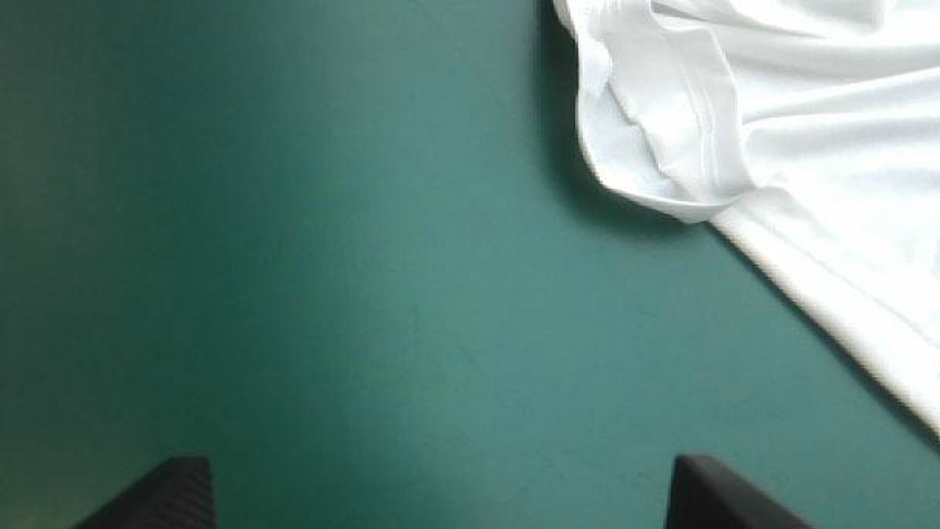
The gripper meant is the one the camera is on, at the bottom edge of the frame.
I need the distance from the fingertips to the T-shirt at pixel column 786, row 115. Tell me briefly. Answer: About 34.8 cm.
